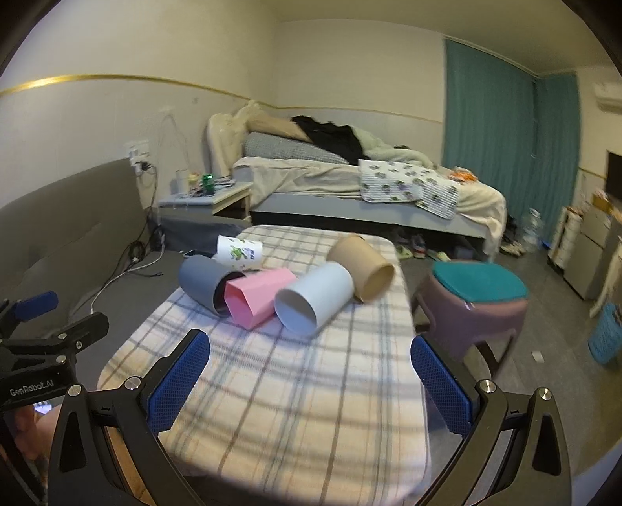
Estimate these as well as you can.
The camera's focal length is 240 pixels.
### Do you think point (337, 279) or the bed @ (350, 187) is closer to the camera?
Point (337, 279).

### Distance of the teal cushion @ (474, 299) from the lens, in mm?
447 millimetres.

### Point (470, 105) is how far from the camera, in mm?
2157 millimetres.

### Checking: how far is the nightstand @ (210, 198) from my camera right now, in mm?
1119 millimetres.

